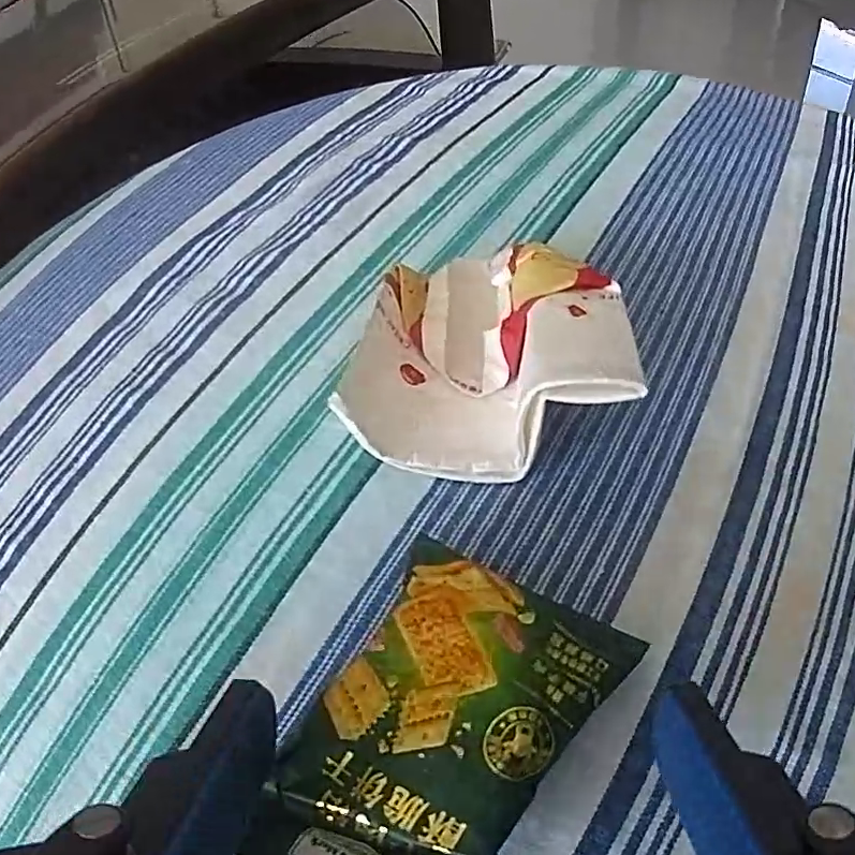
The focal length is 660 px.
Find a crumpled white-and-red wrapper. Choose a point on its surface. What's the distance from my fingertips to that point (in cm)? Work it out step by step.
Where the fingertips would meet: pixel (460, 681), depth ≈ 13.1 cm
Crumpled white-and-red wrapper: pixel (490, 355), depth ≈ 16.2 cm
Forward = object depth - fingertip depth = 16.2 - 13.1 = 3.1 cm
Right of the fingertips ≈ 0.7 cm
Down from the fingertips ≈ -7.4 cm
Total distance = √(forward² + right² + down²) = √(3.1² + 0.7² + (-7.4)²) = 8.1 cm
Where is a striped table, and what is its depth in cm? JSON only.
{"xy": [850, 414], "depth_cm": 16.4}
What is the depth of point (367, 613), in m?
0.14
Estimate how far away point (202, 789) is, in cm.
8.0
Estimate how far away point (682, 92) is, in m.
0.27
